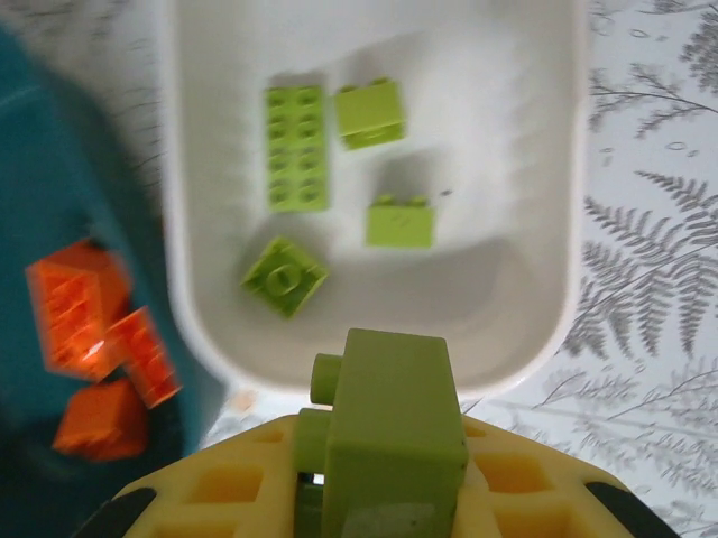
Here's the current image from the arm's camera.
the white bowl at pixel (561,224) camera depth - 18.5 centimetres
the light green lego at pixel (393,409) camera depth - 7.0 centimetres
the spot at (380,447) camera depth - 6.2 centimetres
the spot at (285,300) camera depth - 22.2 centimetres
the spot at (320,345) camera depth - 23.5 centimetres
the spot at (135,442) camera depth - 24.1 centimetres
the spot at (167,124) z-depth - 17.4 centimetres
